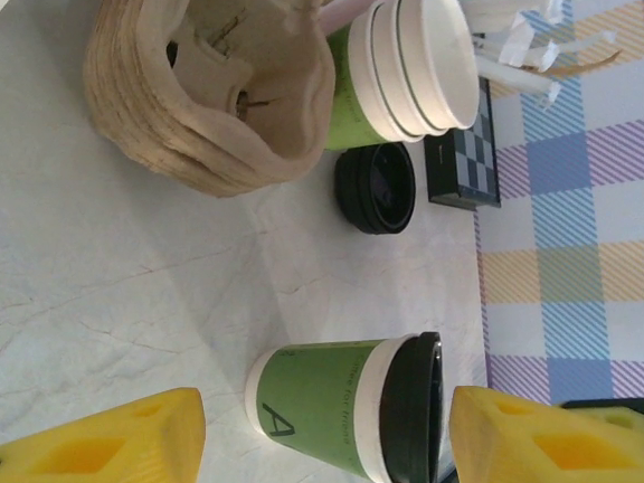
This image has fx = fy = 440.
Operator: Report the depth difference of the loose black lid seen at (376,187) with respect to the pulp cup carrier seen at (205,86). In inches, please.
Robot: Around 6.7 inches.
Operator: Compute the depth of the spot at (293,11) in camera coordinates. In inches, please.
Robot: Around 9.3 inches.
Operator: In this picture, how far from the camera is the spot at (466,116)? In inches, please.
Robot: Around 10.9 inches.
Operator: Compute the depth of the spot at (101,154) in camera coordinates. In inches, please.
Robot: Around 9.0 inches.
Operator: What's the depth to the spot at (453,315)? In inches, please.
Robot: Around 23.5 inches.
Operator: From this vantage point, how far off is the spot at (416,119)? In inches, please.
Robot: Around 9.9 inches.
